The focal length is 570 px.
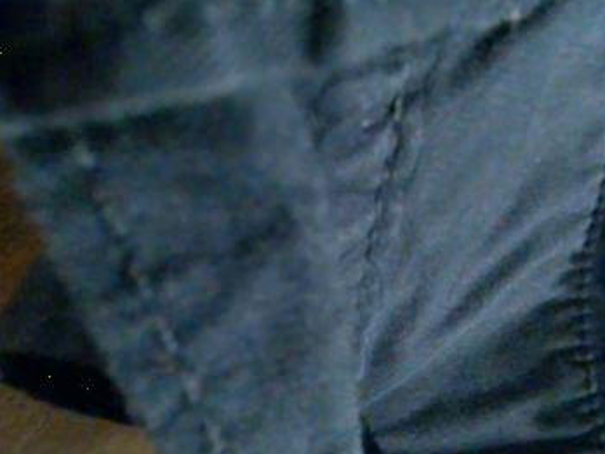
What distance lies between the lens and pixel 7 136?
0.074 metres

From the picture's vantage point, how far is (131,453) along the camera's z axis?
89 mm

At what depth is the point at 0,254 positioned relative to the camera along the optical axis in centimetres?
7.6

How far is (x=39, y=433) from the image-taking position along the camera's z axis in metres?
0.083

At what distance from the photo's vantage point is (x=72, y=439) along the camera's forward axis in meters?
0.085

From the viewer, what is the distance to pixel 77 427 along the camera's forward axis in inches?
3.34

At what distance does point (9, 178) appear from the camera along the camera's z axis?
75 millimetres

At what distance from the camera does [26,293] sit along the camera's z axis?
0.078 metres
